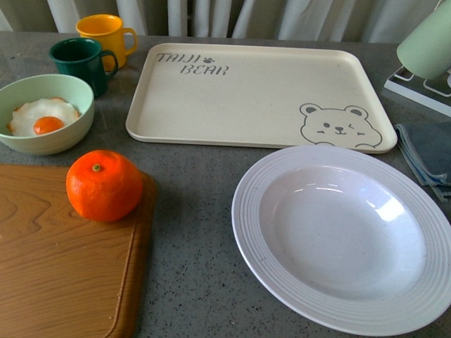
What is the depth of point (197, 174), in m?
0.400
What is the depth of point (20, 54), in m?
0.579
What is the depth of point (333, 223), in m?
0.349
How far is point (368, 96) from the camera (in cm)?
52.0
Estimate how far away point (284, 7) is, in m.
0.619
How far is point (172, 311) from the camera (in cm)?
29.1
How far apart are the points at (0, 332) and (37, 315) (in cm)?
3.1
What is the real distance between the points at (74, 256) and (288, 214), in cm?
23.5
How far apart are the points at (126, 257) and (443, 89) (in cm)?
57.5
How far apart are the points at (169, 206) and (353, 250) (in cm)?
21.2
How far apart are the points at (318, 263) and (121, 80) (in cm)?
45.6
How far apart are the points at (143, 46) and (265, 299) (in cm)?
50.1
